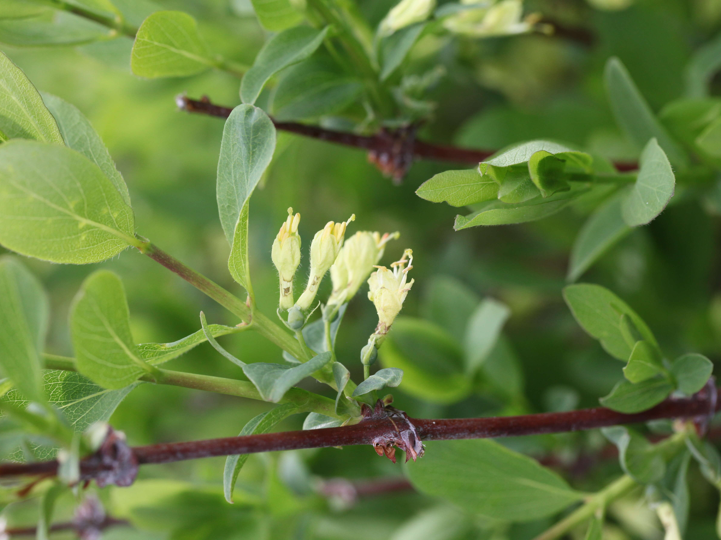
Q: how long is the flower bud seen at <287, 256> actually, not in the image
(in cm)
A: 1.5 cm
Q: how wide would u say the flower bud seen at <287, 256> is
(in cm)
A: 0.4 cm
Q: Which is the more faraway one, the thin twig seen at <378, 145> or the flower bud seen at <287, 256>?
A: The thin twig
Q: Tell me how far into the scene the reddish brown branch seen at <385, 427> sits, measured from the camera. (in cm)
A: 13.7 cm
